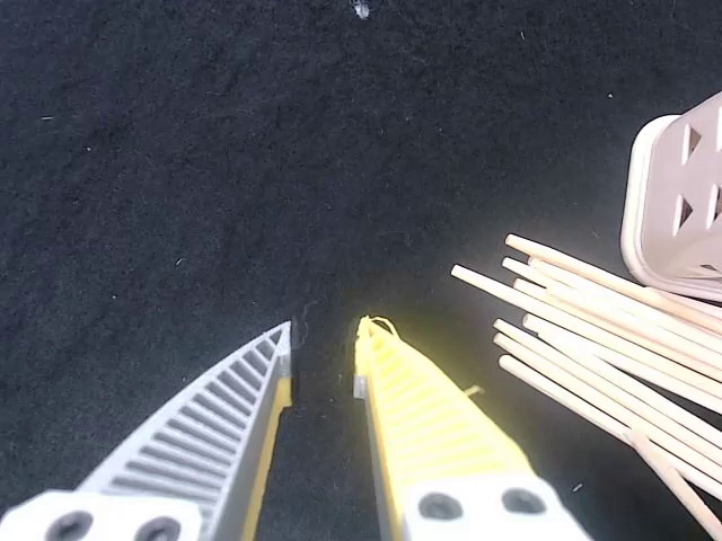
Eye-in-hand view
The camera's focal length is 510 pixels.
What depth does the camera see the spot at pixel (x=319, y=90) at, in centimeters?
20.6 cm from the camera.
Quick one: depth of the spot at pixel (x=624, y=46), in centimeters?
About 21.5 cm.
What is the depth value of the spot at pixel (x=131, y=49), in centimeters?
Around 20.3 cm.
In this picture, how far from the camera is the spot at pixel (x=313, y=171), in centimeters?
20.3 cm or so.
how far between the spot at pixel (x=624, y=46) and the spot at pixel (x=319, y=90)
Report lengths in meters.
About 0.129 m, straight-line.
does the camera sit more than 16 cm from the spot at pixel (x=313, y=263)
yep
